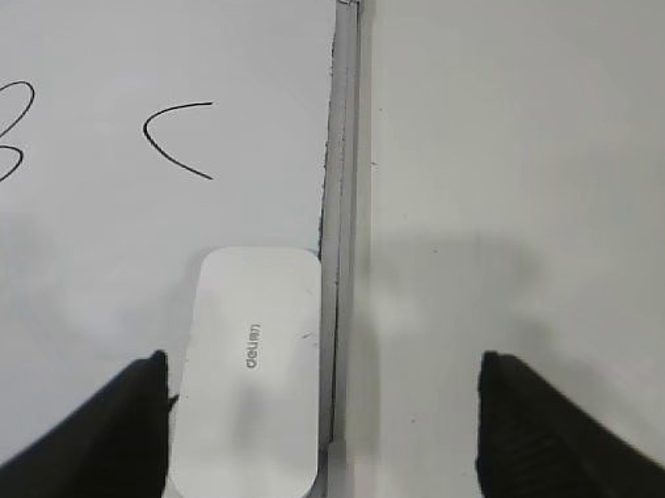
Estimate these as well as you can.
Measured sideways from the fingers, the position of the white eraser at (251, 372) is 2.7 cm left.
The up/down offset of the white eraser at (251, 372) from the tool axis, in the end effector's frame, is 7.9 cm down.
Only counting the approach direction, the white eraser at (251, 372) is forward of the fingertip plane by 12.6 cm.
